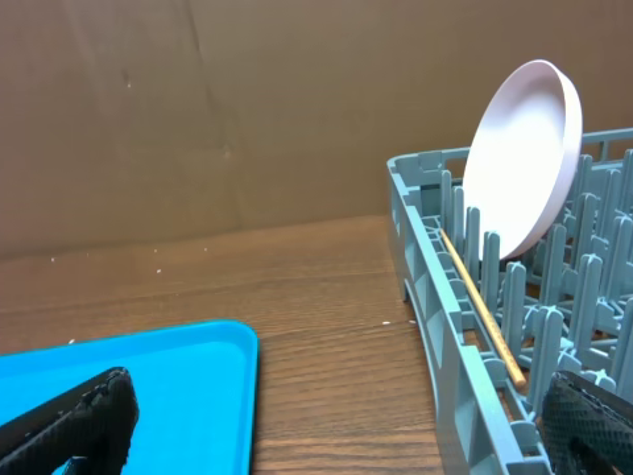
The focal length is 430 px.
Input: Work out how far left or right the white bowl @ column 528, row 139 is from the claw. Write numbers in words.
Output: Seven inches to the right.
Input: Distance the end effector must still advance to come level with the white bowl @ column 528, row 139? Write numbers in words.
Output: Thirteen inches.
